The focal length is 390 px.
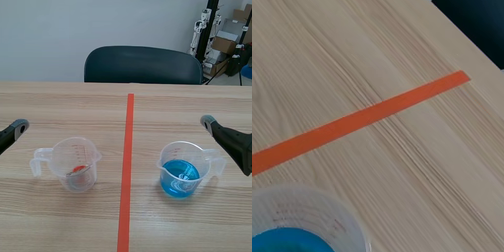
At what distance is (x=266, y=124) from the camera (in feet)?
1.269

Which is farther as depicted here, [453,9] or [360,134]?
[453,9]

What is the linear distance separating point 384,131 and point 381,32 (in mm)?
164

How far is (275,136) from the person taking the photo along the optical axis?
15.02 inches

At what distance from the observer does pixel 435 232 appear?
360mm

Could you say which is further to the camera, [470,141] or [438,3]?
[438,3]

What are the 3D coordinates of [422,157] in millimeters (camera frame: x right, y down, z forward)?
(48, 34, 409)

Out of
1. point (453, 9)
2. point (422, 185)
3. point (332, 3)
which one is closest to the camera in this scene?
point (422, 185)

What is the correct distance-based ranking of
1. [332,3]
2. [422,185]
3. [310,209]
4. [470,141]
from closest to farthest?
[310,209], [422,185], [470,141], [332,3]

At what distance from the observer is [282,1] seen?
0.501 metres

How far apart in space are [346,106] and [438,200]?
14.0cm

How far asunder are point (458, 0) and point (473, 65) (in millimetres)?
161

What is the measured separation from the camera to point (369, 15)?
532 millimetres

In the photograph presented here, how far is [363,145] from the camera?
400mm

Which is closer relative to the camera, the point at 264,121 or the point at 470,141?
the point at 264,121

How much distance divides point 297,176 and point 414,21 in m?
0.301

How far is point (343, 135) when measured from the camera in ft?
1.314

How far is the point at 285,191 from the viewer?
26.5 cm

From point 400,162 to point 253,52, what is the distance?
0.198 meters

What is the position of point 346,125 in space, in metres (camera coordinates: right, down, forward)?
(-0.032, 0.000, 0.409)

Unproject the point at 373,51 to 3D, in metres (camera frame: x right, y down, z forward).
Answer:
(-0.004, -0.093, 0.490)

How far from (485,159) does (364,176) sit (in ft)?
0.477

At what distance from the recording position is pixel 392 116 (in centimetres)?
43.2
